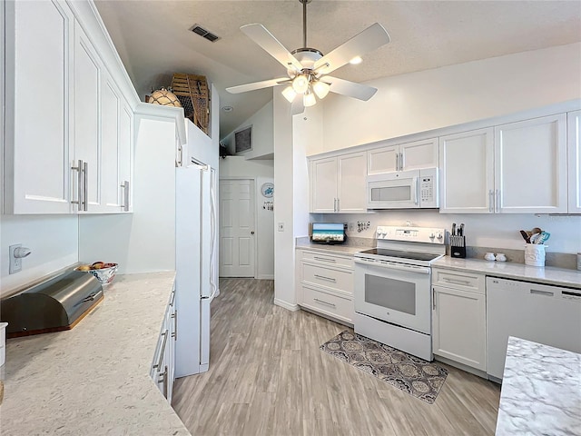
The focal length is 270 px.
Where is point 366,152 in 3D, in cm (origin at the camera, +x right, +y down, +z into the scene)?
(93, -81, 330)

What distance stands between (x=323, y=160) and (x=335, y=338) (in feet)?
7.49

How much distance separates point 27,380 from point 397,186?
3080 mm

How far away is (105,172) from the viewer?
1.45 metres

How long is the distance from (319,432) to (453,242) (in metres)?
2.16

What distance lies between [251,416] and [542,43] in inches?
149

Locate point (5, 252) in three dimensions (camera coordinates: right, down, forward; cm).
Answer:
(-127, 15, 119)

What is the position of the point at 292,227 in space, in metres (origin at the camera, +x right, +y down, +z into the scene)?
(0.03, 0.13, 3.71)

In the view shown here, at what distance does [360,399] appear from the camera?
6.44 feet

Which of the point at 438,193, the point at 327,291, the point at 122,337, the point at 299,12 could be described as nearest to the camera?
the point at 122,337

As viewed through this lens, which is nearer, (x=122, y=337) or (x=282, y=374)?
(x=122, y=337)

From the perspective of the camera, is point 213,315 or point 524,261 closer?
point 524,261

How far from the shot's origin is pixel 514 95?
8.27 ft

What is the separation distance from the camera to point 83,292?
4.37 ft

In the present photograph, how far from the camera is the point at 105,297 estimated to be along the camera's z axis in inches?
62.9

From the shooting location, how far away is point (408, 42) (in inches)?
99.2

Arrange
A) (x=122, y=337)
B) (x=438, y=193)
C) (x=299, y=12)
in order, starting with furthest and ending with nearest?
(x=438, y=193) → (x=299, y=12) → (x=122, y=337)

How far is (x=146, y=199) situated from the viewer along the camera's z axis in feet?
6.92

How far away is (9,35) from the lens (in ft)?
2.40

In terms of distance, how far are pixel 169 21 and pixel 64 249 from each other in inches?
82.5

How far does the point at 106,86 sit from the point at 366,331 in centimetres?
303

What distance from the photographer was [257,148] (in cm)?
510
